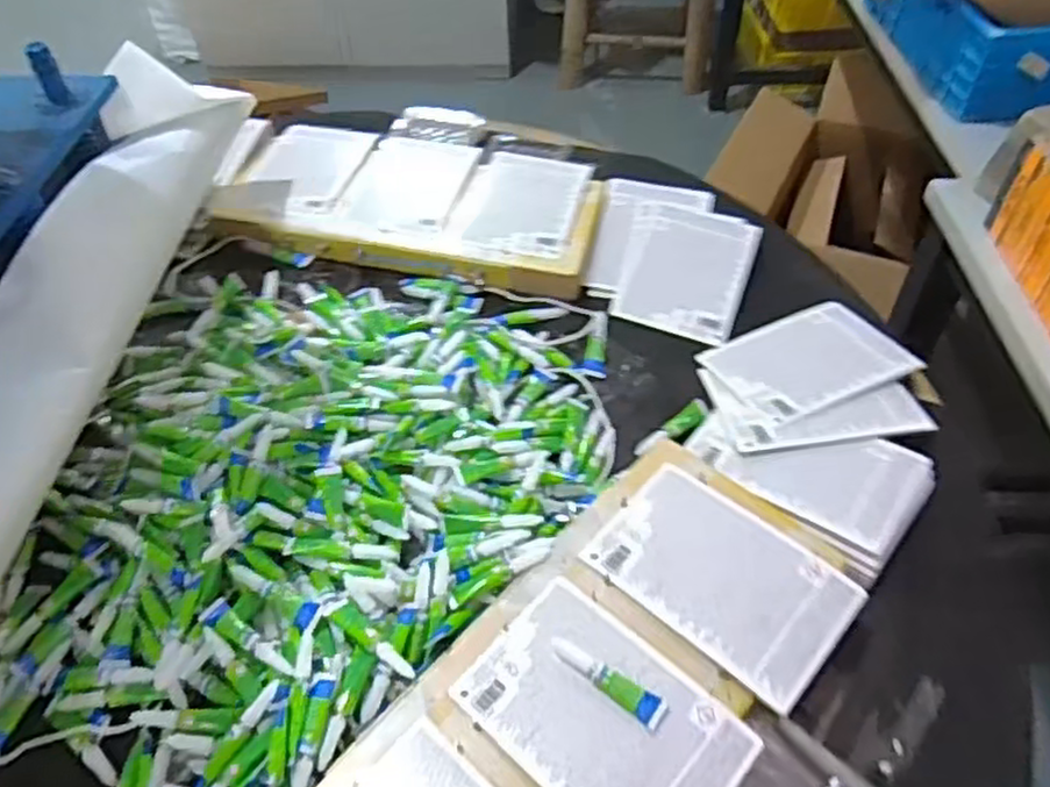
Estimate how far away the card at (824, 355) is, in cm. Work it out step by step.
Edges: (698, 358), (923, 365)
True size ≈ 21.1 cm
Size in pixels = sqrt((923 - 698)^2 + (365 - 358)^2) = 225 px
Focal length ≈ 810 px
Depth = focal length * true size / size in pixels = 810 * 21.1 / 225 = 76.0 cm
